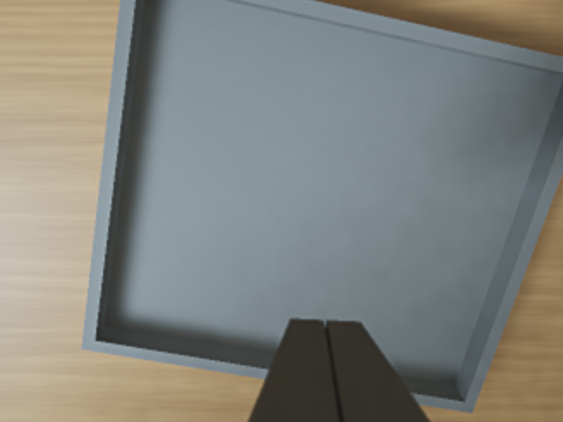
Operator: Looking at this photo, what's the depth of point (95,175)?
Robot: 15.8 centimetres from the camera.
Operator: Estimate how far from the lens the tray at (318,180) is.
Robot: Estimated at 15.7 centimetres.
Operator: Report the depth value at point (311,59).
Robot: Approximately 14.6 centimetres.
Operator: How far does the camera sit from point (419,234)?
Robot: About 16.4 centimetres from the camera.
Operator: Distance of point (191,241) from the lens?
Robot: Looks like 16.2 centimetres.
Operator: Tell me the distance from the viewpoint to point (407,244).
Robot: Somewhere near 16.5 centimetres.
